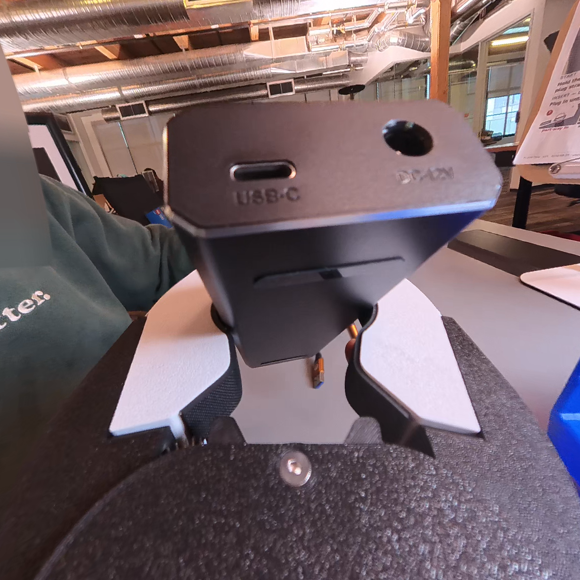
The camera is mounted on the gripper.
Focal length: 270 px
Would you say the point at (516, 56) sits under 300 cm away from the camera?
No
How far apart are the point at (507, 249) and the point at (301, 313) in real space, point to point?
About 615 mm
